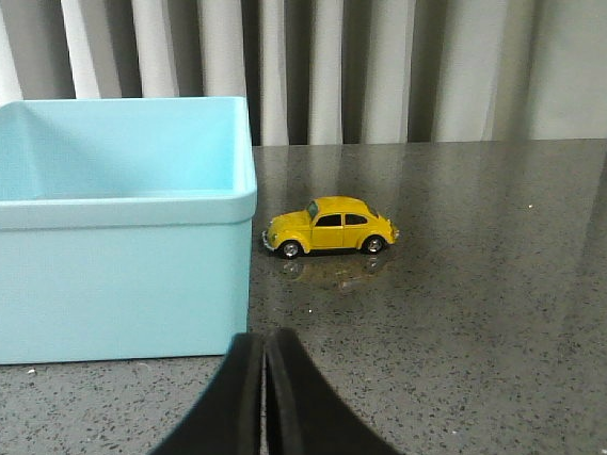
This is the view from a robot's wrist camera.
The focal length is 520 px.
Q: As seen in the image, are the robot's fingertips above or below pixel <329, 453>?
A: above
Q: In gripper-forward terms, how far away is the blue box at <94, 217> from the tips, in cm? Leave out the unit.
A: 14.6
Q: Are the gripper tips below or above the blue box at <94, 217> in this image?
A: below
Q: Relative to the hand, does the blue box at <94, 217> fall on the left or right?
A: left
